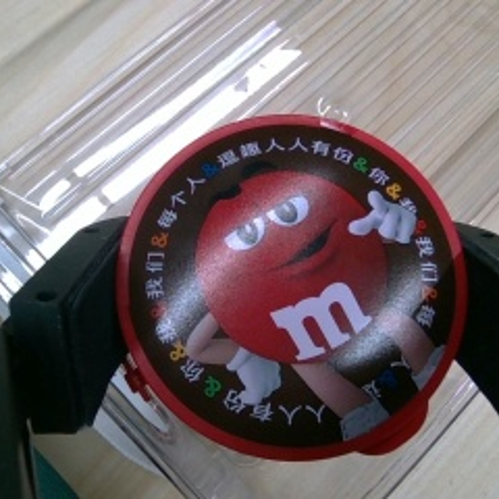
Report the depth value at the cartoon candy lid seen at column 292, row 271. Close to 0.08 m.
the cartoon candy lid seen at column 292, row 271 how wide Roughly 0.06 m.
